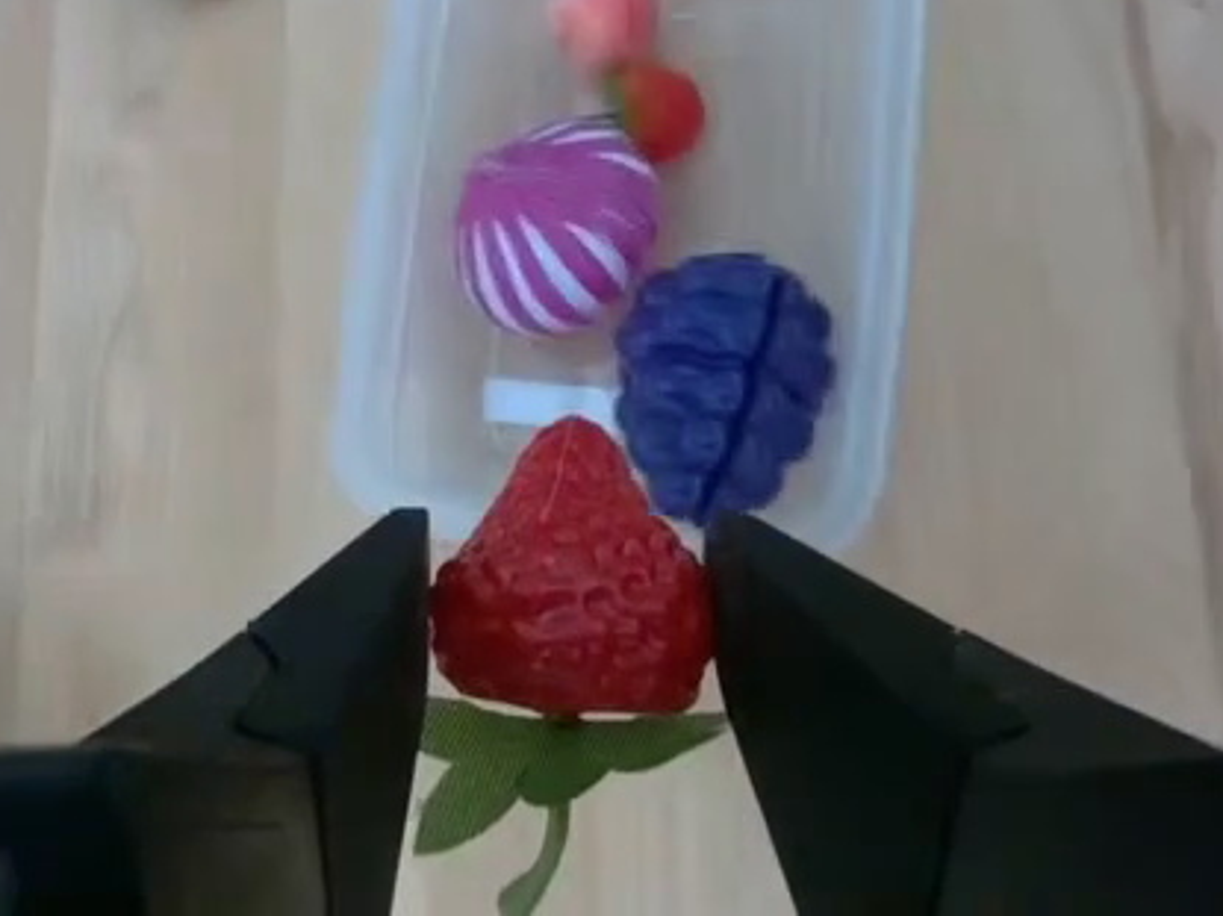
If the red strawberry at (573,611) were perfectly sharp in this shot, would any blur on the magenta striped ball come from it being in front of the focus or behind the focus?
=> behind the focus
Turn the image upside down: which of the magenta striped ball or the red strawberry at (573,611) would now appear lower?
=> the magenta striped ball
